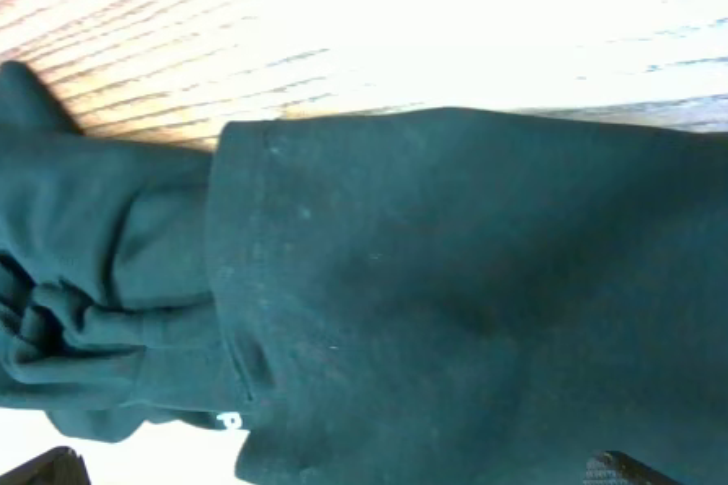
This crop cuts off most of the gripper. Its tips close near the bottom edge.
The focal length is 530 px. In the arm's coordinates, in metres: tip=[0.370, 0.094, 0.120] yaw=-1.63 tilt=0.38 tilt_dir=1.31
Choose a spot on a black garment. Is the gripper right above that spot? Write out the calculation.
Black garment: at (504, 285)
Spot straight below the gripper: (440, 294)
Gap right in the image ≈ 0.020 m
Gap up in the image ≈ 0.004 m
Image right, in the arm's axes = (cos(yaw), sin(yaw)) = (cos(-1.63), sin(-1.63)) = (-0.059, -0.998)
Image up, in the arm's axes = (-sin(yaw), cos(yaw)) = (0.998, -0.059)
Move = gap right × image right + gap up × image up = 0.020 × (-0.059, -0.998) + 0.004 × (0.998, -0.059) = (0.003, -0.020) m
Target = tip + move = (0.370, 0.094) + (0.003, -0.020) = (0.373, 0.074) m
Length of the move = √(0.003² + (-0.020)²) = 0.02022 m
Lined up (within 0.02 m)? 0.02022 ≥ 0.02, so no
